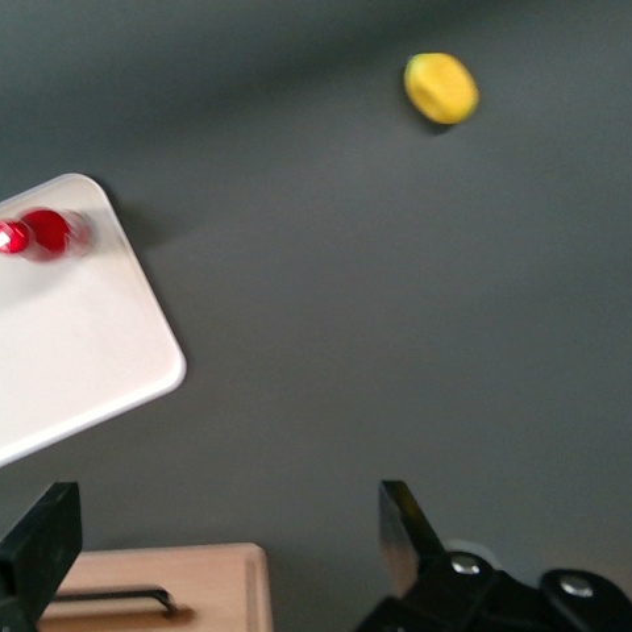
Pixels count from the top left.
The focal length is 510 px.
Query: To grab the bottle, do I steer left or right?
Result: Left.
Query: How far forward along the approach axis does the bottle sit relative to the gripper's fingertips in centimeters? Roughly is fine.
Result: About 29 cm.
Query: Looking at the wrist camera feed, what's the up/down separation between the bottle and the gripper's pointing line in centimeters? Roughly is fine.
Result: Up: 9 cm.
